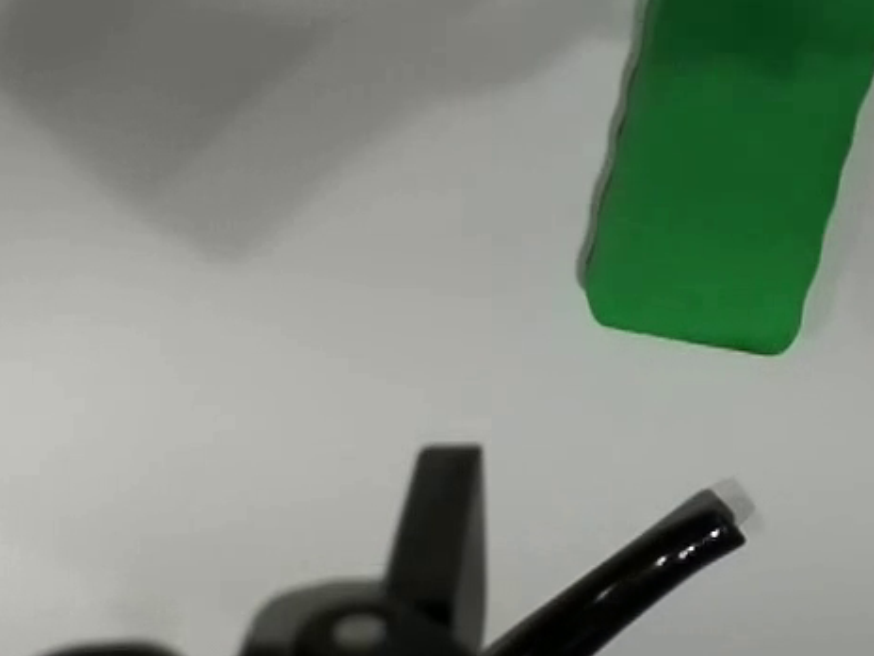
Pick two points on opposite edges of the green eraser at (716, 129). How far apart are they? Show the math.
True size ≈ 5.5 cm
Edges: (623, 107), (845, 160)
Size in pixels = √((845 - 623)² + (160 - 107)²) = 228 px
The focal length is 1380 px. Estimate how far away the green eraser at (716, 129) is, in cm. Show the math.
Distance = focal length × true size / size in pixels = 1380 × 5.5 / 228 = 33.3 cm
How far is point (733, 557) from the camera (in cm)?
40.2
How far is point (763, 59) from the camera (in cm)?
32.3
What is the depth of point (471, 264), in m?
0.362
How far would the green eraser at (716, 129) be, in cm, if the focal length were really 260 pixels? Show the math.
Distance = focal length × true size / size in pixels = 260 × 5.5 / 228 = 6.3 cm
